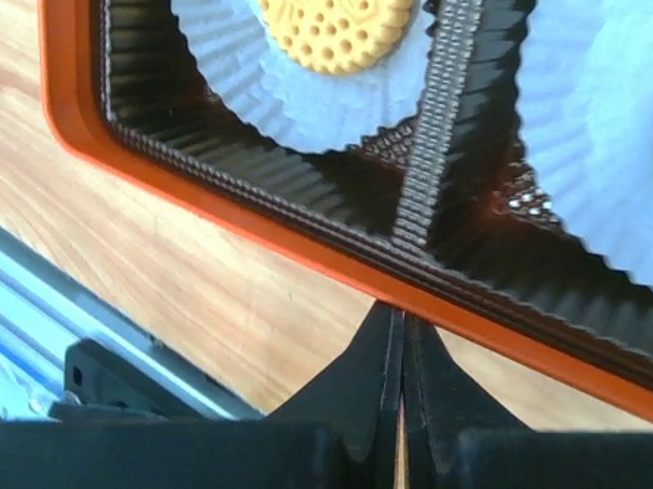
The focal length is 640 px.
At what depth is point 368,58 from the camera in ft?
0.490

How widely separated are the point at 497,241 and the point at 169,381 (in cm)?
19.1

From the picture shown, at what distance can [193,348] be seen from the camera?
0.910 feet

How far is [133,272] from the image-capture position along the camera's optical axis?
283 mm

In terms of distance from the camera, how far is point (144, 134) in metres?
0.175

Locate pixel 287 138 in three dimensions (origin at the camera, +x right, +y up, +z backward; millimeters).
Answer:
(-10, 28, -173)

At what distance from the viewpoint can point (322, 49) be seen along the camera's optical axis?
6.07 inches

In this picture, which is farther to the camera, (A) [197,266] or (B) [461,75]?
(A) [197,266]

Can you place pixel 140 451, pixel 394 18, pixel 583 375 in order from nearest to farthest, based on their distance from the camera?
pixel 140 451 → pixel 583 375 → pixel 394 18

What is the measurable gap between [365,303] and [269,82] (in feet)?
0.271

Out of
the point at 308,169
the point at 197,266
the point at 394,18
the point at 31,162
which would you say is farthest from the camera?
the point at 31,162

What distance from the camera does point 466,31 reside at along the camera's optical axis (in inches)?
4.73

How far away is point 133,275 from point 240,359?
6.2cm

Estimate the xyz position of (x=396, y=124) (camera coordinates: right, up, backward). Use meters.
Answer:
(0.017, 0.030, -0.155)

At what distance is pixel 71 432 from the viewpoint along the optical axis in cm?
3.7

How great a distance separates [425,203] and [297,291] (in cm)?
10.6

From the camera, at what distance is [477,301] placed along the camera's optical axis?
133mm

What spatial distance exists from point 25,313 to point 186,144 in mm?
216

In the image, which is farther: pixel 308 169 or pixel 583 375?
pixel 308 169

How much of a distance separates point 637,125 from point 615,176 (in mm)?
12

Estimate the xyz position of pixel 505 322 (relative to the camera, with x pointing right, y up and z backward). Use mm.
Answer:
(38, -16, -130)

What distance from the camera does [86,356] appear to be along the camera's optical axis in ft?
1.031

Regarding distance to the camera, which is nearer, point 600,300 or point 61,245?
point 600,300
